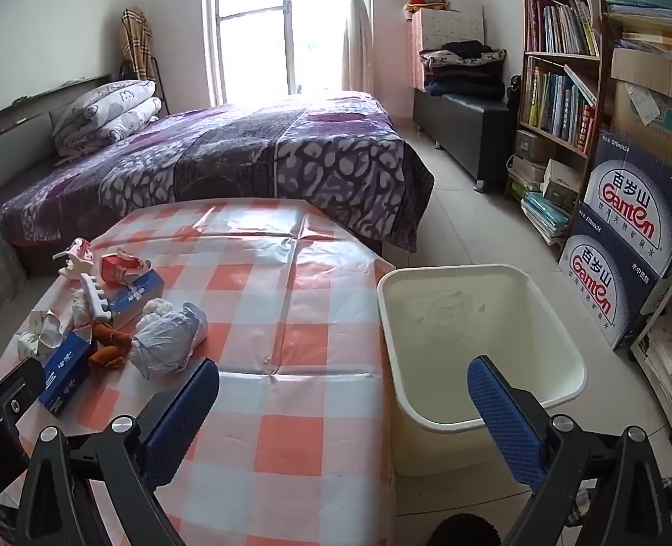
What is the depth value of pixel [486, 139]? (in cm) 106.1
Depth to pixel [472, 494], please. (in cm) 36.0
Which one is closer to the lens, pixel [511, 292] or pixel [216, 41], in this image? pixel [511, 292]
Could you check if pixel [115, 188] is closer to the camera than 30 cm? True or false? False
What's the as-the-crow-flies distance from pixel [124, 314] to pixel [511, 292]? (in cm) 54.4
